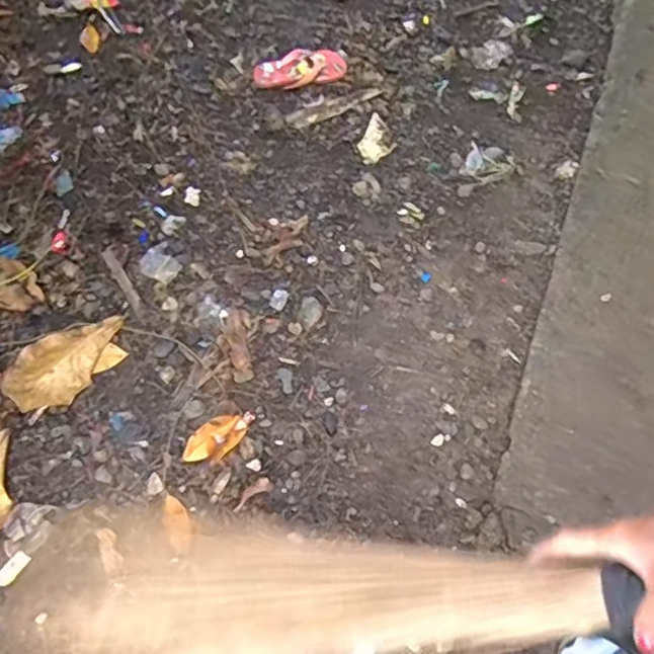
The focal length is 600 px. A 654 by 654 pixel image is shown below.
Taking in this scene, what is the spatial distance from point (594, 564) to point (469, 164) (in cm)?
102.5

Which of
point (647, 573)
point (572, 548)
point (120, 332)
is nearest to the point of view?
point (647, 573)

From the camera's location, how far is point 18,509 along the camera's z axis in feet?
3.61

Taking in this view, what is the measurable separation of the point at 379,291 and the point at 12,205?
82.8 centimetres

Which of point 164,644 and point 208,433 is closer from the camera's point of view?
point 164,644

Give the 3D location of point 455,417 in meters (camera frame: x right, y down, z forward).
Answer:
(0.237, 0.167, 1.115)

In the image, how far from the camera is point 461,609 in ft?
1.53

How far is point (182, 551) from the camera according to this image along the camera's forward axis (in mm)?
1065

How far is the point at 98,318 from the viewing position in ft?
4.06

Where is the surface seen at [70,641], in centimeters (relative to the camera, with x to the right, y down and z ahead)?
(-43.7, 53.5, 102.7)

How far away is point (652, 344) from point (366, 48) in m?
0.91

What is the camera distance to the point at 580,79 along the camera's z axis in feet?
4.47

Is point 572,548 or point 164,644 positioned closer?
point 572,548

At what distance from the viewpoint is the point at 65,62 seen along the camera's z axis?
4.718ft

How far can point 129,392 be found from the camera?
1184 millimetres

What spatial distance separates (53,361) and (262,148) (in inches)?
25.04

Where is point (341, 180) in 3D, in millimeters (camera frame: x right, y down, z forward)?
(32, -317, 1310)

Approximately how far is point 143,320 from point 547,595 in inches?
38.34

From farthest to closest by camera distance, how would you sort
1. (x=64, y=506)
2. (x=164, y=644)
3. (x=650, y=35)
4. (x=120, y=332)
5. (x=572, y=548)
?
(x=650, y=35), (x=120, y=332), (x=64, y=506), (x=164, y=644), (x=572, y=548)

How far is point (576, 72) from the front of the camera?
4.513 ft

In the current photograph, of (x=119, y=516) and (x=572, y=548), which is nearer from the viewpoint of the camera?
(x=572, y=548)

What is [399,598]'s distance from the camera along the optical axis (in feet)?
1.60

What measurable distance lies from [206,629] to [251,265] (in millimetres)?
677
